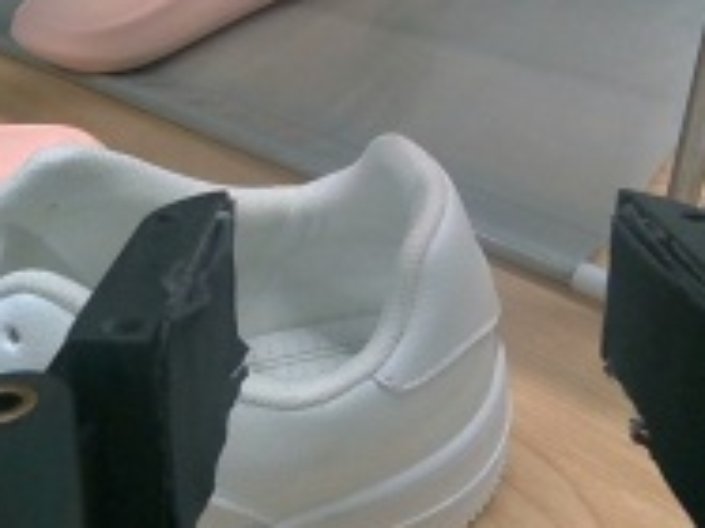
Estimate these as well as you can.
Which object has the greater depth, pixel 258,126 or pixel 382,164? pixel 258,126
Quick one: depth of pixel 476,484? 223mm
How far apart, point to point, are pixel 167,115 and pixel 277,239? 193mm
